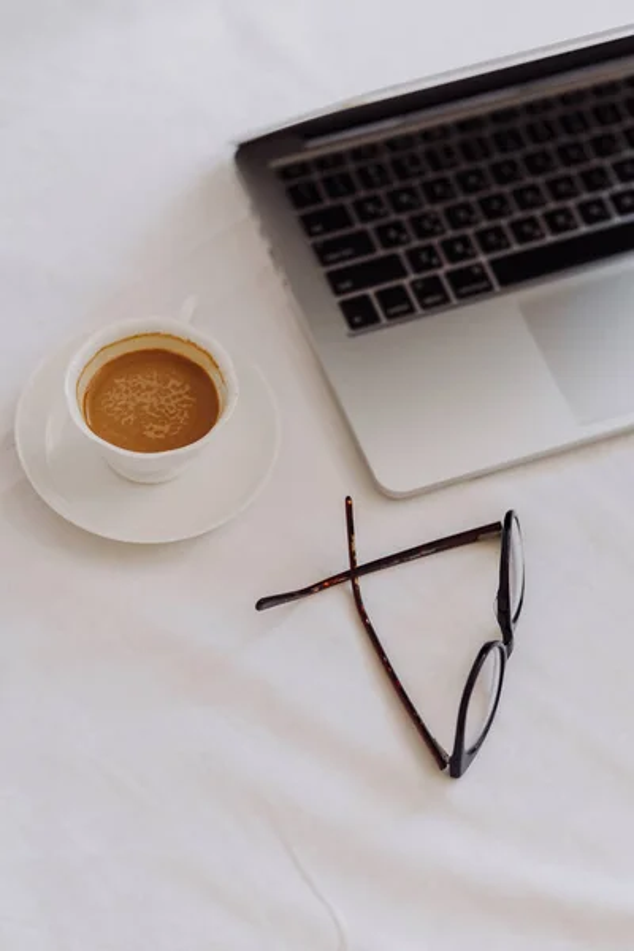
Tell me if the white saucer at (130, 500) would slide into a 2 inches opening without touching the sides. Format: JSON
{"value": false}
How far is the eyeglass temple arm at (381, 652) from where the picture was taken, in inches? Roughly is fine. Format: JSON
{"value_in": 31}
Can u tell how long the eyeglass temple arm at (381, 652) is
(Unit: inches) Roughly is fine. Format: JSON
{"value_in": 5}
